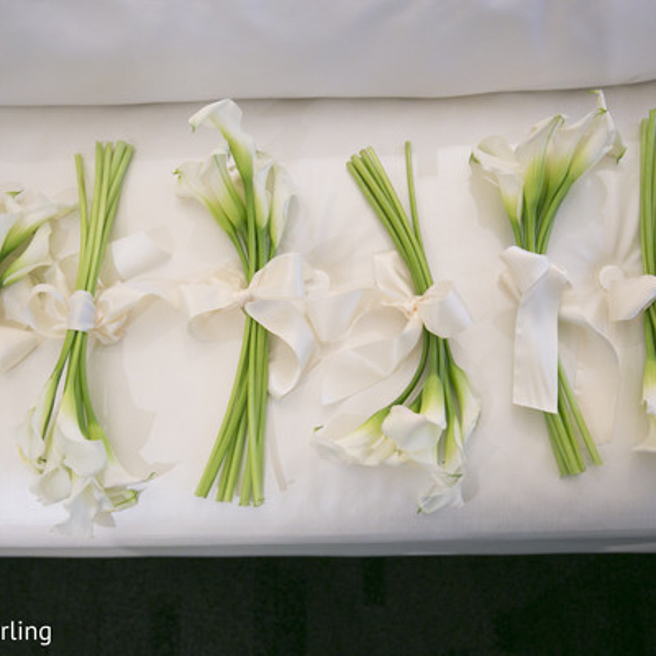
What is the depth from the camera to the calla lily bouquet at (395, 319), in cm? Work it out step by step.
Edges: (407, 142), (372, 466)
Actual size across the line of sight ≈ 34.4 cm
Size in the image = √((407 - 372)² + (466 - 142)²) = 326 px
Focal length ≈ 690 px
Depth = focal length · actual size / size in the image = 690 · 34.4 / 326 = 72.8 cm
